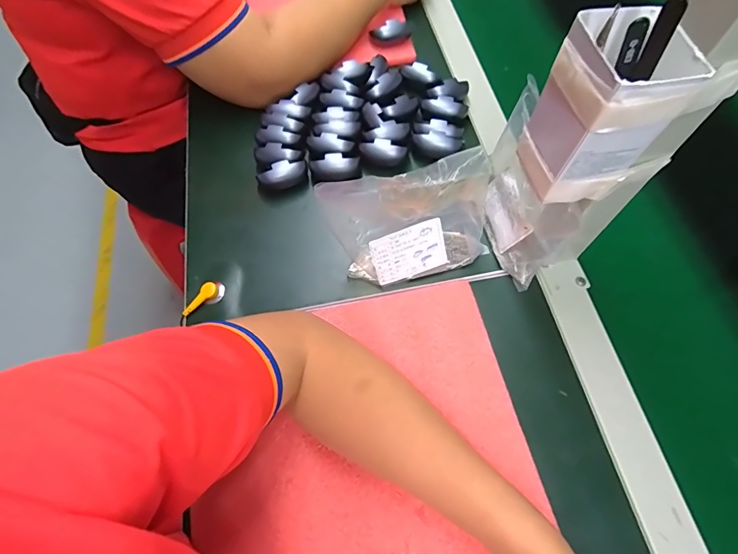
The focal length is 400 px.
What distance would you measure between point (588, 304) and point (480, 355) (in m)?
0.119

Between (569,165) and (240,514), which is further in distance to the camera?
(240,514)

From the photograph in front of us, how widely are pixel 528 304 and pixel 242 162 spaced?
349mm

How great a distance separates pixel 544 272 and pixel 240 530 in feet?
1.150

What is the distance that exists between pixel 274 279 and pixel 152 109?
336 millimetres

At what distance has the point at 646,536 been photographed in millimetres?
307

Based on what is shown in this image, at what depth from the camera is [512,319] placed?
388 mm

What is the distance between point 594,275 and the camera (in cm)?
56.8

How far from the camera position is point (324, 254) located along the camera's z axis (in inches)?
16.93

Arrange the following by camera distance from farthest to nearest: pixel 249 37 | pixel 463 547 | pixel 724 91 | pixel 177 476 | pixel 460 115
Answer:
pixel 460 115
pixel 249 37
pixel 463 547
pixel 724 91
pixel 177 476

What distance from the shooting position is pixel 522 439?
12.93 inches

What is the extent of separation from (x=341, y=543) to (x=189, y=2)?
1.672ft

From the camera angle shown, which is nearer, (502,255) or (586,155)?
(586,155)

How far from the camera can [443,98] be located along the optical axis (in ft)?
1.559

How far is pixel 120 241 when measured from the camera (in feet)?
4.571

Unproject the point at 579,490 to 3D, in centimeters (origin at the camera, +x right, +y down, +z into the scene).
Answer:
(17.1, 17.3, 32.6)

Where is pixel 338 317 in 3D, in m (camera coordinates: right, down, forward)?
(-0.029, 0.039, 0.380)

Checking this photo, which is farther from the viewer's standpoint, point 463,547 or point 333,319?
point 333,319

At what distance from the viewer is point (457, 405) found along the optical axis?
0.342 metres

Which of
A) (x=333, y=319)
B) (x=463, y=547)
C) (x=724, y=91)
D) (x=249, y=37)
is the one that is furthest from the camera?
(x=249, y=37)

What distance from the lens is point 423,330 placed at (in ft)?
1.221

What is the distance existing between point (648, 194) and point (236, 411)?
0.564 m

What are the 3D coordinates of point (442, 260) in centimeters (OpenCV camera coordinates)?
(7.2, -1.6, 39.3)
